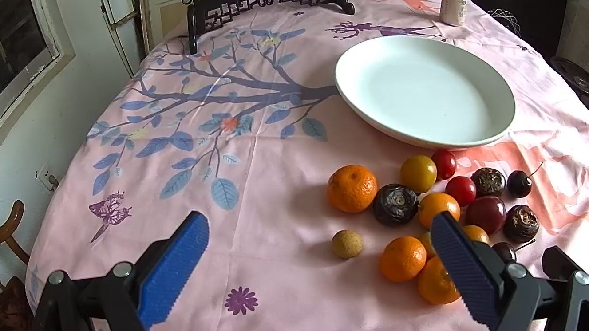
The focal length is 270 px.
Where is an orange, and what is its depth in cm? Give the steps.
Pixel: (351, 188)
Edges: (340, 209), (362, 166)
Size in pixels = √((362 − 340)² + (209 − 166)²) = 48 px
Actual size ≈ 4.2 cm
Distance = focal length × actual size ÷ size in pixels = 270 × 4.2 ÷ 48 = 23.6 cm
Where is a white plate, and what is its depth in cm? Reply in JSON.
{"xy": [425, 92], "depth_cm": 35.7}
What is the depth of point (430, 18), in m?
0.577
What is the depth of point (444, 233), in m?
0.096
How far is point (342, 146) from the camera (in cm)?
30.2
